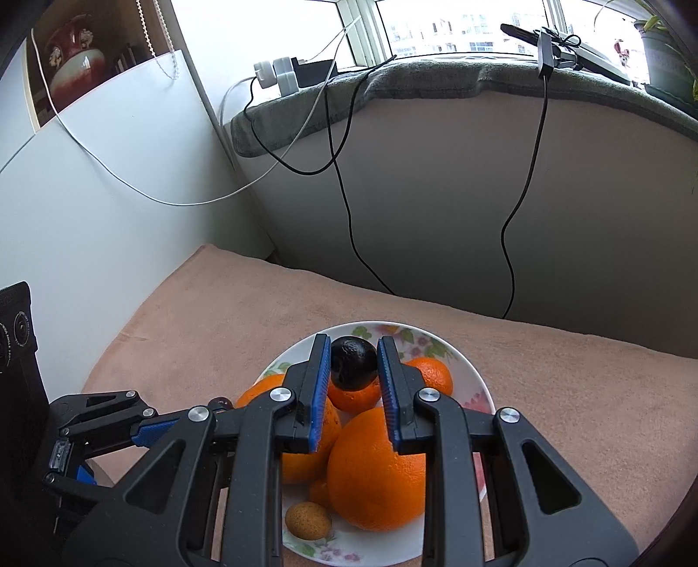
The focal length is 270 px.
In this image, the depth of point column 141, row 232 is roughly 354 millimetres.
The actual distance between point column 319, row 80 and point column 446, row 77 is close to 217 millimetres.
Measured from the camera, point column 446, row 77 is 203 millimetres away.
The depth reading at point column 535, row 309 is 330 millimetres.
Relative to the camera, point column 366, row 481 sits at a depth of 98 millimetres.
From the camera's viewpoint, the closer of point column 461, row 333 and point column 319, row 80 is point column 461, row 333.
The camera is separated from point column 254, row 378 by 232 millimetres.
